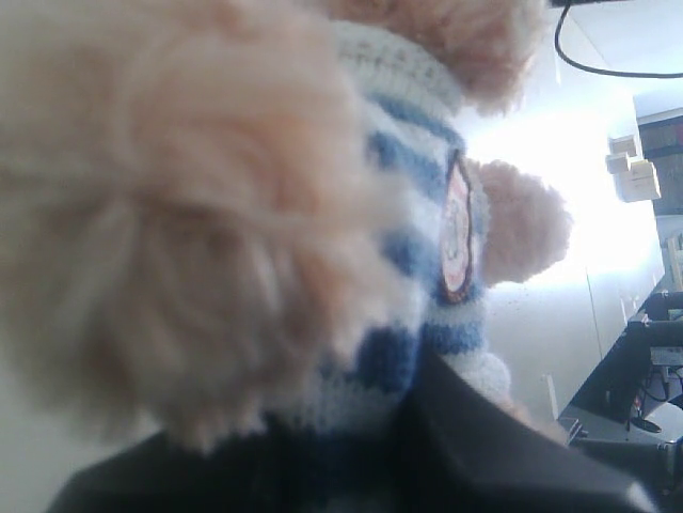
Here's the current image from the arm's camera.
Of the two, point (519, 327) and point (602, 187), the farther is point (602, 187).
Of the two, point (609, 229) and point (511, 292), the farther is point (609, 229).
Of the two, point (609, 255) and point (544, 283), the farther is point (609, 255).
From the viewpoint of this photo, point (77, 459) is two hundred millimetres away.
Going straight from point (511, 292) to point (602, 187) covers seven hundred eight millimetres.
